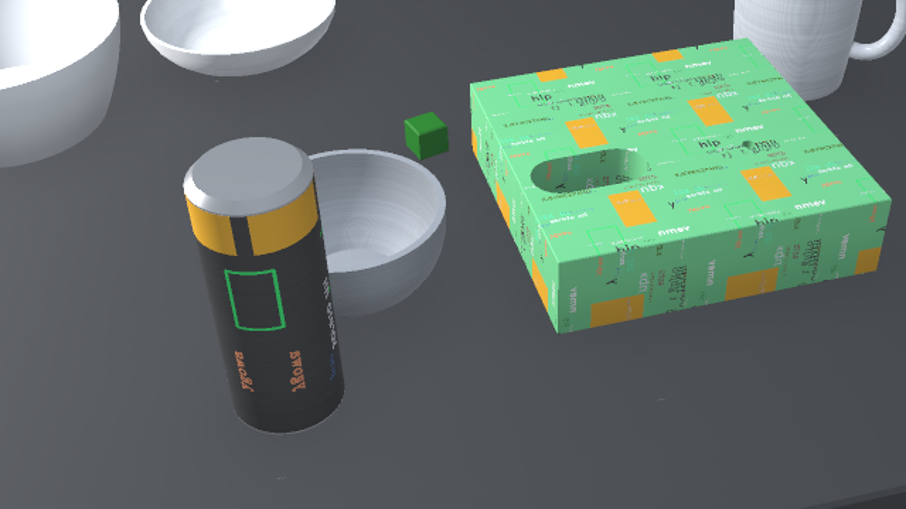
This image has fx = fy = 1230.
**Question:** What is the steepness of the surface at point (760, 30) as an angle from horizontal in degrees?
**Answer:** ~88 deg

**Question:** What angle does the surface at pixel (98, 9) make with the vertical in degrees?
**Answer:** ~12 deg

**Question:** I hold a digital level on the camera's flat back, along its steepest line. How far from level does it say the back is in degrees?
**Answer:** ~51 deg

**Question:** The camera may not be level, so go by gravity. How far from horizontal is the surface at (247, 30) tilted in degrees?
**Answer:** ~0 deg

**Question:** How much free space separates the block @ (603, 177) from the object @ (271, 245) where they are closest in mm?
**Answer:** ~109 millimeters

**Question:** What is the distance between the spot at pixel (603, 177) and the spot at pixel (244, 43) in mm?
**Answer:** ~309 millimeters

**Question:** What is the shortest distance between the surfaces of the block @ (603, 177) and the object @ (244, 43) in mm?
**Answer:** ~136 millimeters

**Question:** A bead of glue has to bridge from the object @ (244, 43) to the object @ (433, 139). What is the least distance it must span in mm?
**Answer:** ~104 millimeters

